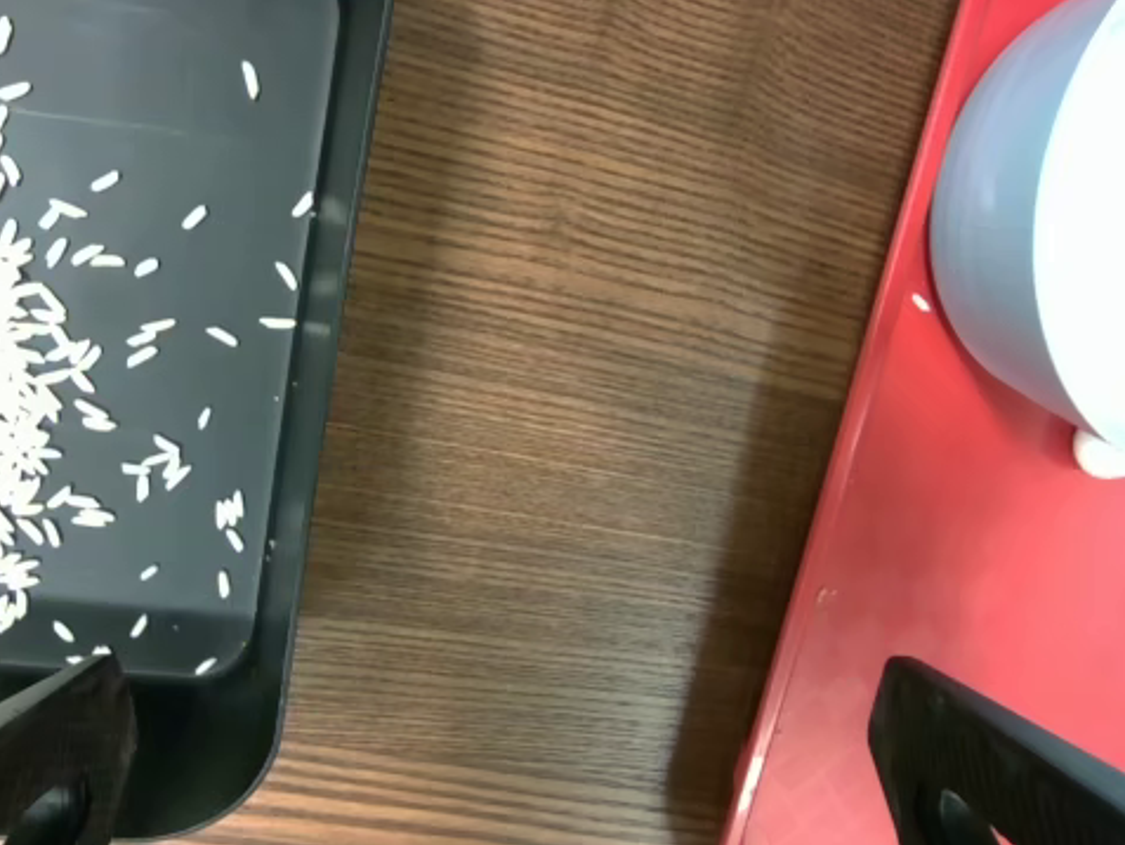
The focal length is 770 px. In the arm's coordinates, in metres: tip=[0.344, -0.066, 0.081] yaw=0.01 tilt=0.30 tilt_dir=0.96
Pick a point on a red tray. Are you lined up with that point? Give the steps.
Red tray: at (1064, 584)
Where the gripper would land: (437, 482)
Error right in the picture: about 0.187 m
Error up in the picture: about -0.039 m
Picture right, in the arm's axes = (cos(yaw), sin(yaw)) = (cos(0.01), sin(0.01)) = (1.000, 0.010)
Picture up, in the arm's axes = (-sin(yaw), cos(yaw)) = (-0.010, 1.000)
Move = error right * picture right + error up * picture up = 0.187 * (1.000, 0.010) + (-0.039) * (-0.010, 1.000) = (0.187, -0.037) m
New position = tip + move = (0.344, -0.066) + (0.187, -0.037) = (0.531, -0.103) m
Distance to move = sqrt(0.187^2 + (-0.037)^2) = 0.191 m
Lined up (within 0.02 m)? 0.191 >= 0.02, so no
